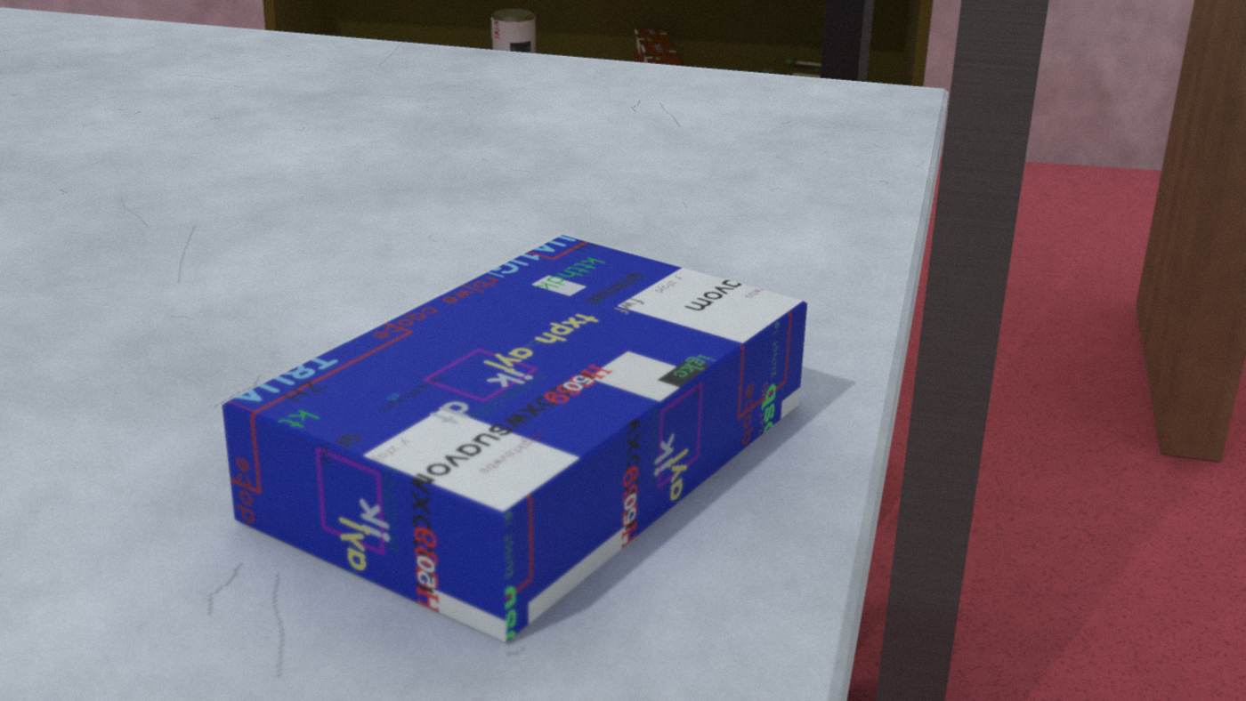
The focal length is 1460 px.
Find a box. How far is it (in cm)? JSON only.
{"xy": [514, 426], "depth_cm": 28.5}
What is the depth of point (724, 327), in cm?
32.8
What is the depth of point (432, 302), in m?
0.337
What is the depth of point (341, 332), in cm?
38.8
